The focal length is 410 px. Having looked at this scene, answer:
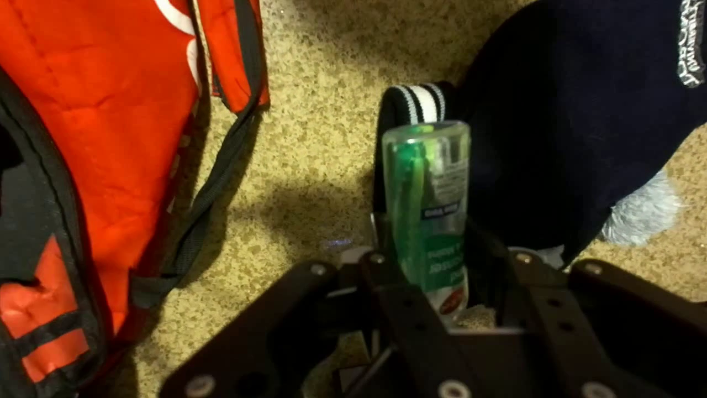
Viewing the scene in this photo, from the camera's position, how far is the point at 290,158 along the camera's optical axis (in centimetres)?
32.1

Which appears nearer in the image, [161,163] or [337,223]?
[161,163]

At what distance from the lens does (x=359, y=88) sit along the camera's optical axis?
31.0cm

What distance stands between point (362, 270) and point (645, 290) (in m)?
0.078

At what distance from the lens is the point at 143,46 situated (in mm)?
231

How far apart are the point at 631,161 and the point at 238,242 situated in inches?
12.58

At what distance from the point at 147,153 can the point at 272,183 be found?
0.105 meters

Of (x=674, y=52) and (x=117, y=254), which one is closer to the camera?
(x=117, y=254)

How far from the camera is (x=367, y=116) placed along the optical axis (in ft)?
1.044

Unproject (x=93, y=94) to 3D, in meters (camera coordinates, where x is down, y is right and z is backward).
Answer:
(-0.055, -0.137, -0.212)

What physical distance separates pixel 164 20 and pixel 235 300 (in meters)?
0.227

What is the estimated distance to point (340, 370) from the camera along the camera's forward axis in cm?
36.7

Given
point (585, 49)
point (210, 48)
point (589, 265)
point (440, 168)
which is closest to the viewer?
point (589, 265)

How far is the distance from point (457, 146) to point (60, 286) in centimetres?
25.2

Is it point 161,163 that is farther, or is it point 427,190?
point 161,163

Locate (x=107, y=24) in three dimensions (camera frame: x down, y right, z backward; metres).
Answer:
(-0.093, -0.131, -0.215)

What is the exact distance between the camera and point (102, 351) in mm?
251

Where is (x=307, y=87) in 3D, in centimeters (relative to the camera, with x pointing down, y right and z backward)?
(-8.5, -3.7, -30.4)

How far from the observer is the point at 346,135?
32.1 cm

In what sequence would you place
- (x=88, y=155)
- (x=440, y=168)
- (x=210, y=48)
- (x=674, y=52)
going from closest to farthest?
1. (x=440, y=168)
2. (x=88, y=155)
3. (x=210, y=48)
4. (x=674, y=52)

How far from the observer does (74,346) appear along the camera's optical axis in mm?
254

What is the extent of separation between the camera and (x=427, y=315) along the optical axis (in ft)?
0.304

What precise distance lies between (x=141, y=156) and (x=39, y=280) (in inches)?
4.35
